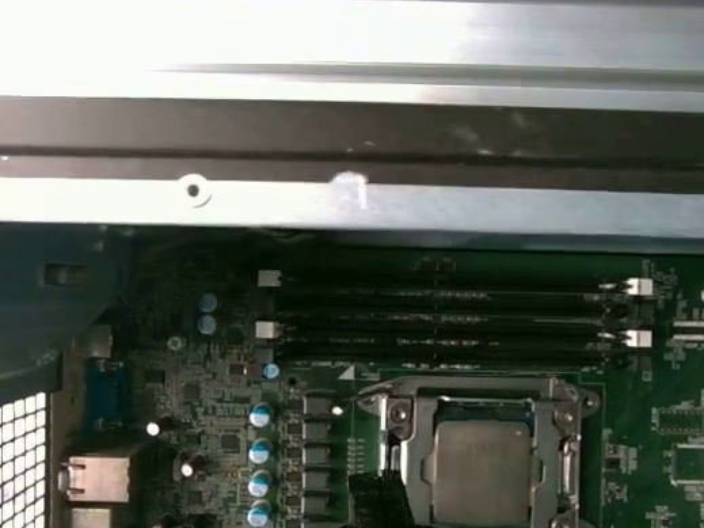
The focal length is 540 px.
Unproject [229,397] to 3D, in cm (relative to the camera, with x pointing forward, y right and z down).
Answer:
(22.5, -5.2, 5.6)

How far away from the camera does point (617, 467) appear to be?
8.89 inches

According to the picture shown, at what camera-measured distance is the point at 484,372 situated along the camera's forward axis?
0.745 feet

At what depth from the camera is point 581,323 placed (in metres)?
0.226

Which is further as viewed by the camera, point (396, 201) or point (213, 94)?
point (213, 94)

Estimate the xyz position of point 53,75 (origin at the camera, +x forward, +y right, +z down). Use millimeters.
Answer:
(254, -141, -89)

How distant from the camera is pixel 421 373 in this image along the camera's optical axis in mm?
227

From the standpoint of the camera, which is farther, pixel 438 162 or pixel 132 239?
pixel 132 239

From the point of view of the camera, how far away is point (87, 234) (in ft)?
0.510

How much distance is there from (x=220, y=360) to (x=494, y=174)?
0.173 m

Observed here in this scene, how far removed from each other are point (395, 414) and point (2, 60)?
244 mm

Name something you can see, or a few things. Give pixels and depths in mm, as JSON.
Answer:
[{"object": "cpu", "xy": [484, 471], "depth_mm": 217}]

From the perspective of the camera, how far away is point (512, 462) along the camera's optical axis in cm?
21.7

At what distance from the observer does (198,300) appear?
0.741ft

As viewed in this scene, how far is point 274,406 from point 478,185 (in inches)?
6.67

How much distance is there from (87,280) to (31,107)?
0.305 ft

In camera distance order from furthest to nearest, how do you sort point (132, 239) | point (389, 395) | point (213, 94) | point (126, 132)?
point (213, 94) > point (389, 395) > point (132, 239) > point (126, 132)

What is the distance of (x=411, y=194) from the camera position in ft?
0.262
